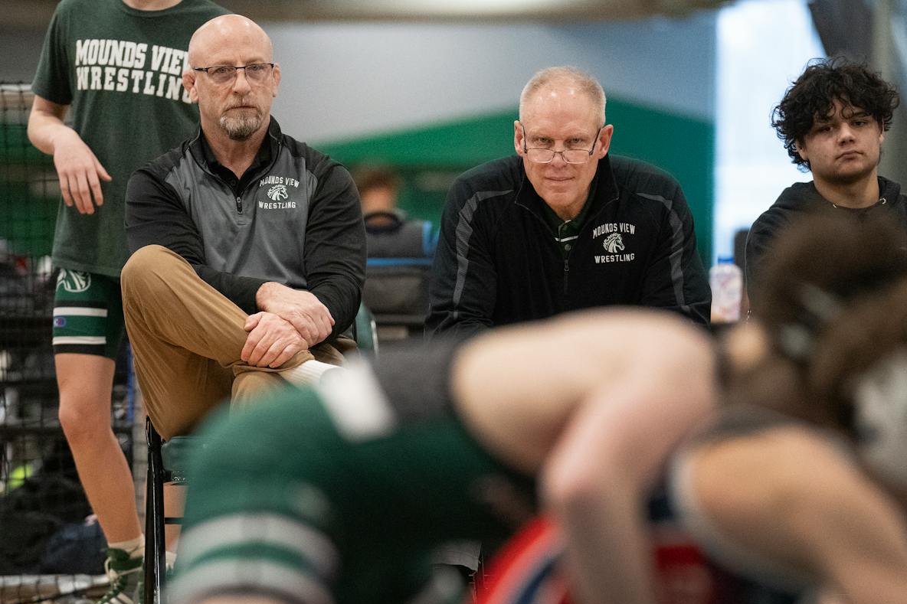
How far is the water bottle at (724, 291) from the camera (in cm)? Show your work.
Edges: (726, 261), (726, 323)
Physical span ≈ 29.5 cm
Span in pixels = 323 - 261 = 62 px
Focal length ≈ 3120 px
Distance from the camera = focal length · physical span / span in pixels = 3120 · 29.5 / 62 = 1484.5 cm
